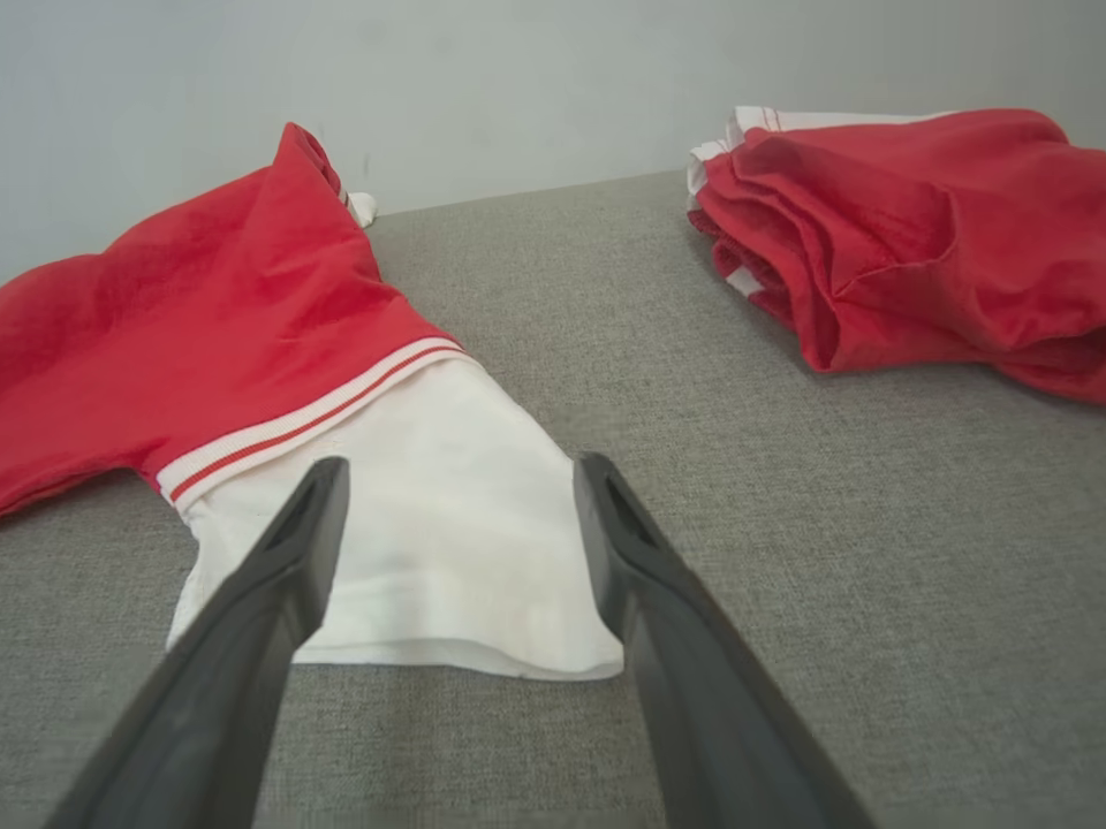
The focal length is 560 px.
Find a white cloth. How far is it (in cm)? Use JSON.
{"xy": [462, 591], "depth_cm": 14.7}
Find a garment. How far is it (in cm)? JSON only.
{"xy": [938, 237], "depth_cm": 16.1}
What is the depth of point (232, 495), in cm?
17.1
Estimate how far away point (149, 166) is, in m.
0.524
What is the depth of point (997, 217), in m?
0.178
